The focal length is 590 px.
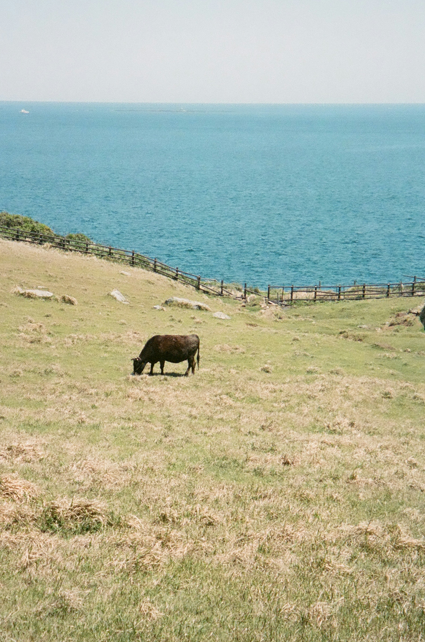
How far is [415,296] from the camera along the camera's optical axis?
51107mm

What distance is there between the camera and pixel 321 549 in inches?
407

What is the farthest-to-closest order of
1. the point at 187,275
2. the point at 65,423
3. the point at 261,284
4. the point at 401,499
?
the point at 261,284, the point at 187,275, the point at 65,423, the point at 401,499

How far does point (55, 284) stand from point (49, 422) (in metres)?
22.8

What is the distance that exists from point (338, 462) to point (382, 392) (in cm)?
934

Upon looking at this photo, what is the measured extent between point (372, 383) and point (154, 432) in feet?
39.6

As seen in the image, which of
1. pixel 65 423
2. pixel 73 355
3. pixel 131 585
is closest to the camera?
pixel 131 585

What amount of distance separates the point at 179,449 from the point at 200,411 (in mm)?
4072

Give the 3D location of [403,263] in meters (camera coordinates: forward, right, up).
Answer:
(78.40, 25.31, 7.62)

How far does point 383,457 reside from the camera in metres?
16.8

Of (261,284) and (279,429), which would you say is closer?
(279,429)

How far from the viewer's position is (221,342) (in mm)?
31497

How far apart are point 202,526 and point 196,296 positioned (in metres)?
36.0

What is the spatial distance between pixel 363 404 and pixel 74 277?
25348 mm

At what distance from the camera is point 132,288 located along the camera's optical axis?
1694 inches

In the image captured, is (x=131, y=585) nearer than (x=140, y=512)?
Yes

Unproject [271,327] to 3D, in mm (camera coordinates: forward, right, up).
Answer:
(39214, 3895, -408)

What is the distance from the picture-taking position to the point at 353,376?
2698 centimetres

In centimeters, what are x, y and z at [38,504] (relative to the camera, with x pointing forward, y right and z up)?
(1081, -318, -335)

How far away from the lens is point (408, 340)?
35.8 meters

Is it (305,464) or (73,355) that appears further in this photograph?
(73,355)

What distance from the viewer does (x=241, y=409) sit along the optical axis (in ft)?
69.0

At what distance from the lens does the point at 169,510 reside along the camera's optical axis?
443 inches
